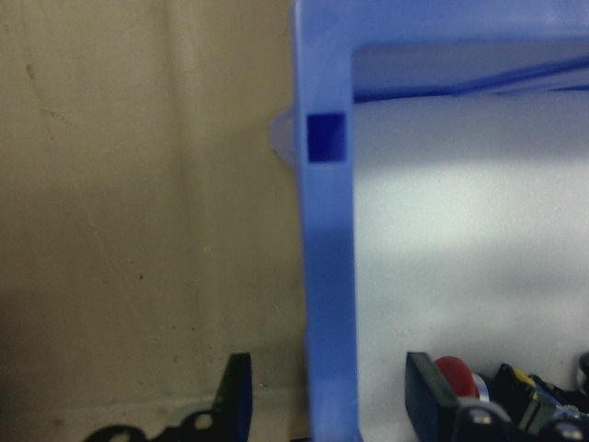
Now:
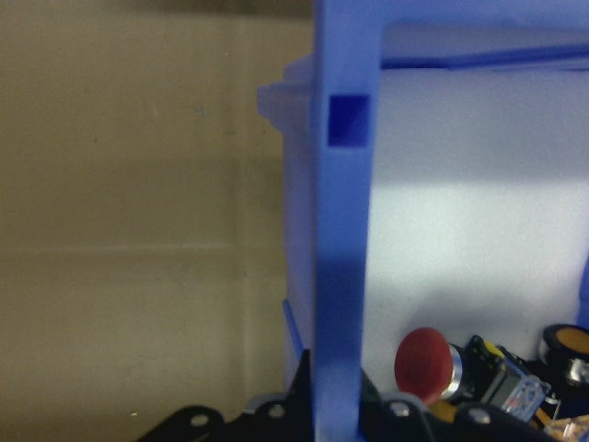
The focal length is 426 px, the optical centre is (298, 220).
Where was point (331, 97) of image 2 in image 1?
moved
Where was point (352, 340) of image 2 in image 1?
moved
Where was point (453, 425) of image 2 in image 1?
on the gripper
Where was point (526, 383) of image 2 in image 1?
moved
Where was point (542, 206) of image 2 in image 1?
out of view
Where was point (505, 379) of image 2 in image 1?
moved
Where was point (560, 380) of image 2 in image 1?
out of view
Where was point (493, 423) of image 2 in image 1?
on the gripper
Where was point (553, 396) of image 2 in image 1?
out of view
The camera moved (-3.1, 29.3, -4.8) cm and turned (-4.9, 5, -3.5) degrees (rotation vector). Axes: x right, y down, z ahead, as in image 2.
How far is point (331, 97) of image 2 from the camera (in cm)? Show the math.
Same point in image 1: it moved, so can't triangulate
Depth ≈ 9.0 cm
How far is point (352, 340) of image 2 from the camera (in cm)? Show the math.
Same point in image 1: it moved, so can't triangulate
Depth ≈ 10.8 cm
